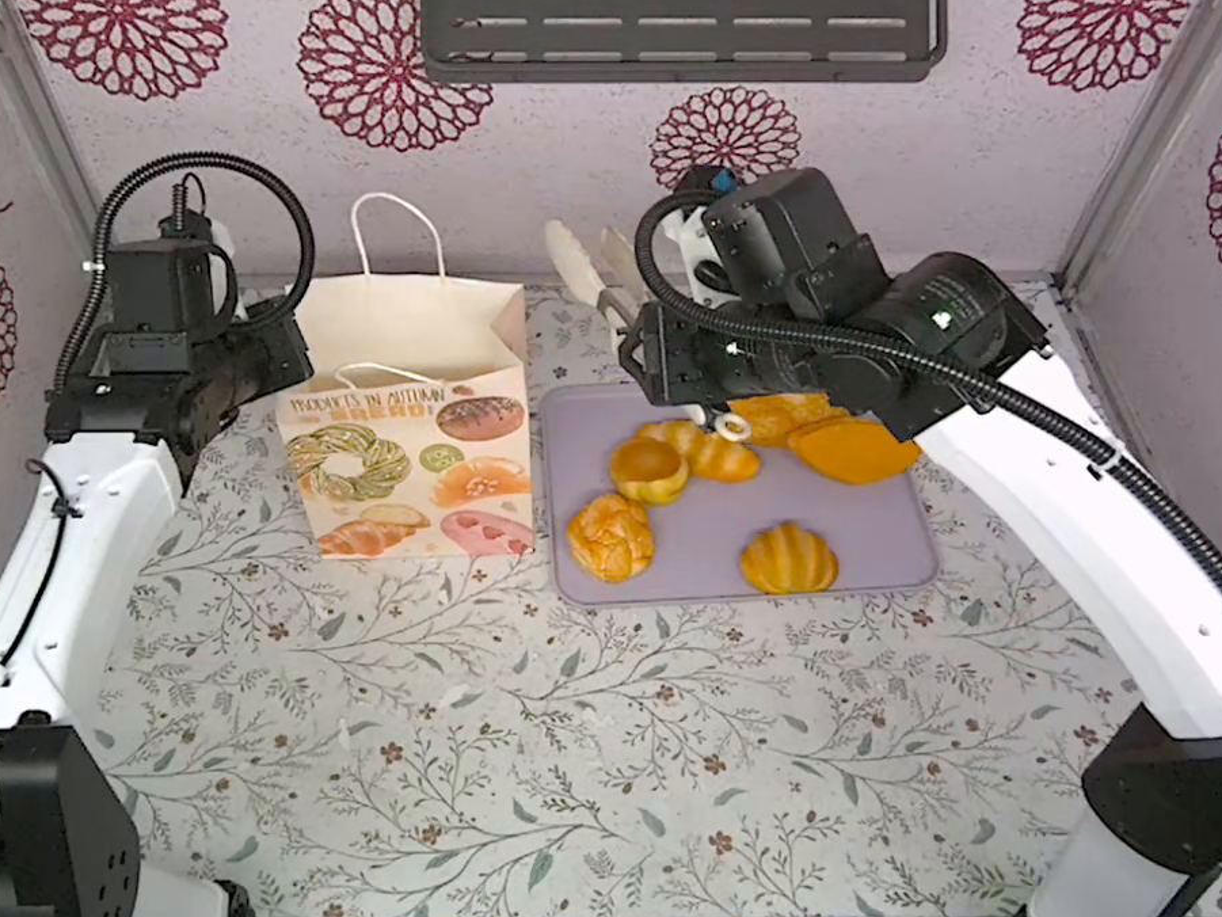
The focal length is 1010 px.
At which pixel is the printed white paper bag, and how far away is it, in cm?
(406, 436), 86.5 cm
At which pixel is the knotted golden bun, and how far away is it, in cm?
(612, 537), 96.7 cm
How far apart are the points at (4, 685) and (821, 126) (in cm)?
96.5
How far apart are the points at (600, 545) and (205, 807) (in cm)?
40.7
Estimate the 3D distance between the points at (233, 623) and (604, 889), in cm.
41.4
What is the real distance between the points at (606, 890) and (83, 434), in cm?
54.5
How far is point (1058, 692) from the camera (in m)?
0.911
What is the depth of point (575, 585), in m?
0.972
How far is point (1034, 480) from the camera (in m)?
0.454
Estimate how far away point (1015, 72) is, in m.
1.077
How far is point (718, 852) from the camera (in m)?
0.826
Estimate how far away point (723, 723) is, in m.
0.895
